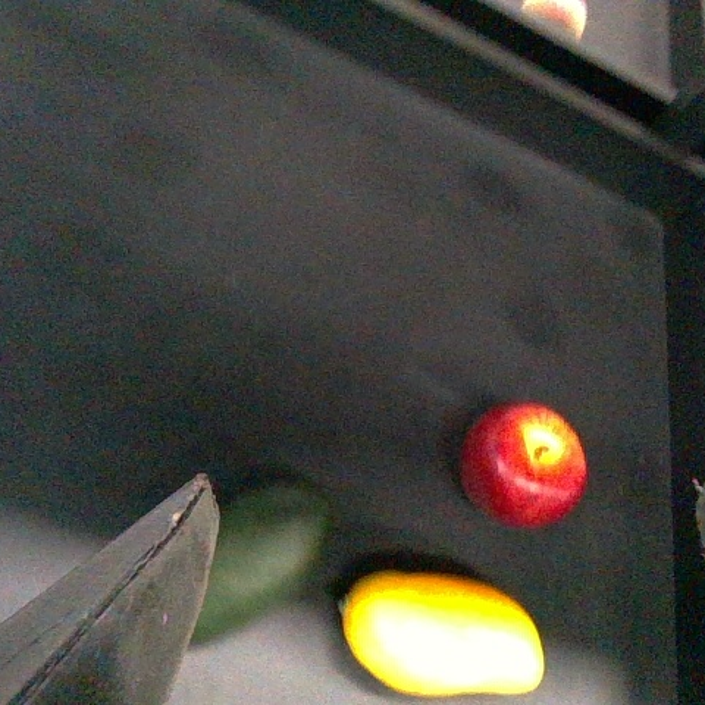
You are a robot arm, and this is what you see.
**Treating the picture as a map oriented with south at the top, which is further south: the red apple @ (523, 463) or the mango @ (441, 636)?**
the red apple

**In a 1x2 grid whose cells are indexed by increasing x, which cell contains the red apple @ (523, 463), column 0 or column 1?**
column 1

